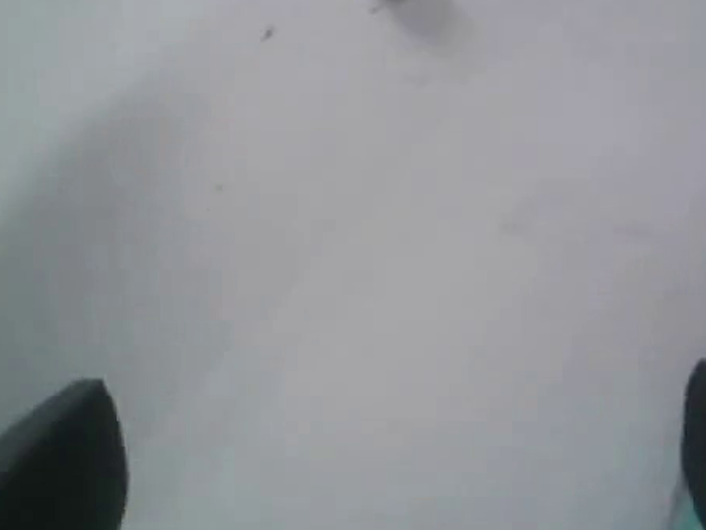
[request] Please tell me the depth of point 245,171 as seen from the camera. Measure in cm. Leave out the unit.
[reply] 28.8
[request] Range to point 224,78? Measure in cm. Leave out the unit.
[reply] 29.3
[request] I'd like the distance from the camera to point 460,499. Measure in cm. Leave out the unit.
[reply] 26.8
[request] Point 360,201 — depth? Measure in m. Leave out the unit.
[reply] 0.283
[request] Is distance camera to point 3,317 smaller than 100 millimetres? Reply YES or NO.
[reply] NO.
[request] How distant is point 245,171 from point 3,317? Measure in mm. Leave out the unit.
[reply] 102
